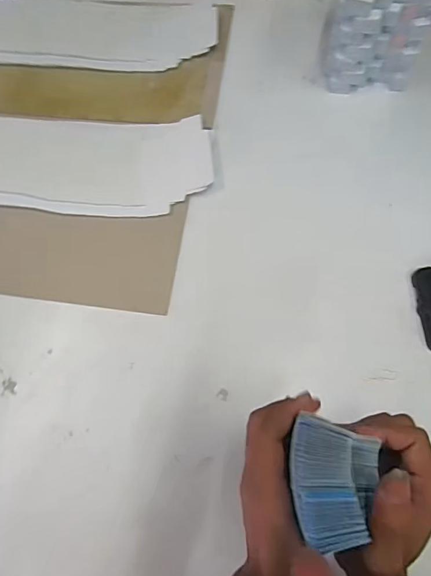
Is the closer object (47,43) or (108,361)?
(108,361)

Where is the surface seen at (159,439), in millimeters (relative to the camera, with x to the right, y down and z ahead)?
(-66, 176, 508)

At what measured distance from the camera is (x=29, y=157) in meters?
0.635

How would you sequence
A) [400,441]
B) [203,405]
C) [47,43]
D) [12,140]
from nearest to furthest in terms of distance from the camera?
[400,441] → [203,405] → [12,140] → [47,43]

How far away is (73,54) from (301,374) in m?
0.661

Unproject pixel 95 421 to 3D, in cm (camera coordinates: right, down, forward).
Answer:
(-14.4, 16.0, 51.9)

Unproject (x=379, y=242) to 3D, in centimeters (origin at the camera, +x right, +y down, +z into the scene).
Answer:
(21.9, -6.1, 56.2)

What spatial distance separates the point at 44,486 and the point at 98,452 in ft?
0.217

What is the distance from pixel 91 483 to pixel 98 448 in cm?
3.7

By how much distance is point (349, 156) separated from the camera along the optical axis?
0.615 meters

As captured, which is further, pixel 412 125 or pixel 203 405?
pixel 412 125

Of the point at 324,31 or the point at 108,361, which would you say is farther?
the point at 324,31

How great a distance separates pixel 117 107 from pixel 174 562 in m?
0.627

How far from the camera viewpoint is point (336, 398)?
0.510 meters

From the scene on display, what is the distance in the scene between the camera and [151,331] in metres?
0.544

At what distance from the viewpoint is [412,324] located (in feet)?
1.727

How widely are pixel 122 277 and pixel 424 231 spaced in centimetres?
41.4

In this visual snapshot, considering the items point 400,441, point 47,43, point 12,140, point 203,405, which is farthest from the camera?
point 47,43

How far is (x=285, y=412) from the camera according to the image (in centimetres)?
31.8

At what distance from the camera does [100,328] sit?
546 millimetres

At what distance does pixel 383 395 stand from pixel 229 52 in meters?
0.582

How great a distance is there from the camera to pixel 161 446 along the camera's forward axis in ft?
1.658

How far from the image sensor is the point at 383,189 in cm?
59.2
